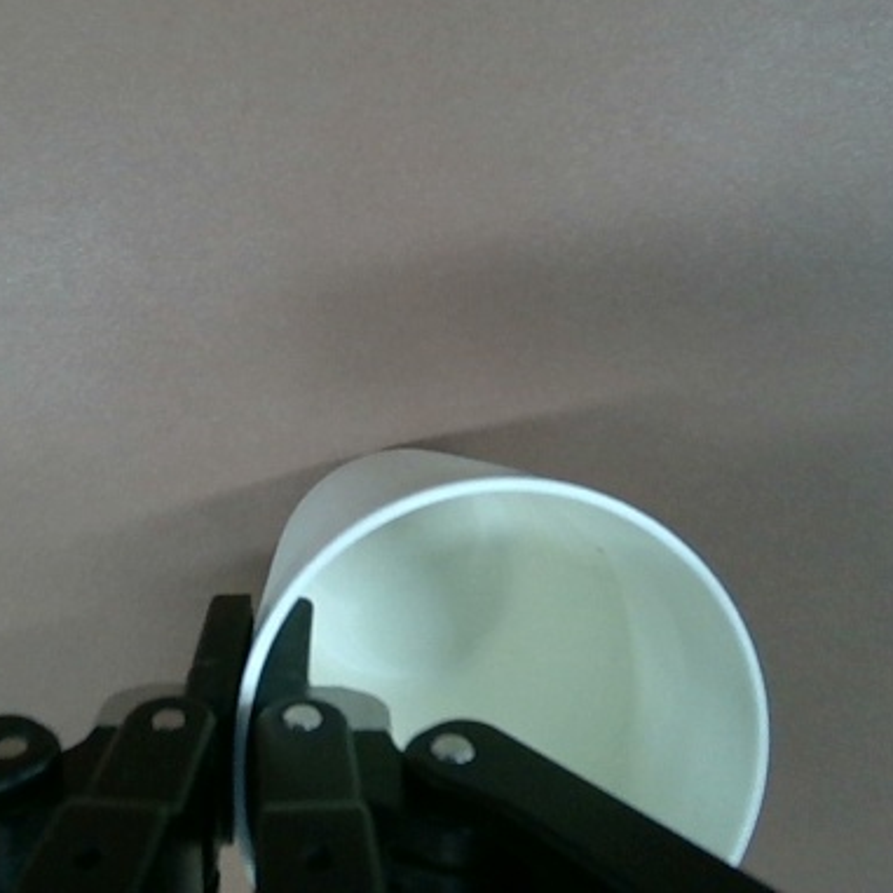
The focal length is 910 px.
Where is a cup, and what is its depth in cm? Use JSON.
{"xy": [519, 601], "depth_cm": 20.5}
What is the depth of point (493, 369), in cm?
20.8
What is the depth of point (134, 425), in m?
0.210
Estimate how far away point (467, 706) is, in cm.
20.3
